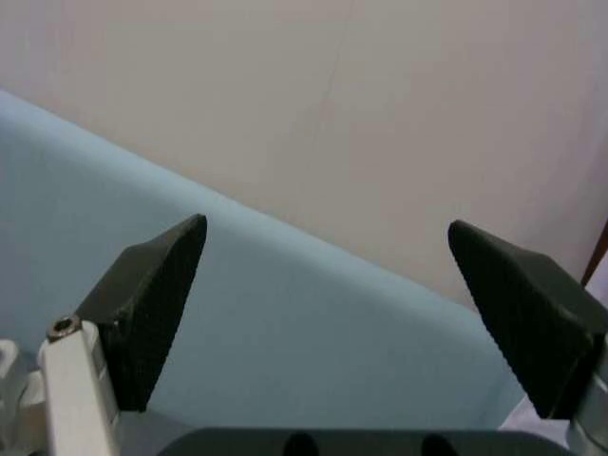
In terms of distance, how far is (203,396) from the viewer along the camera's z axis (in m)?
0.70
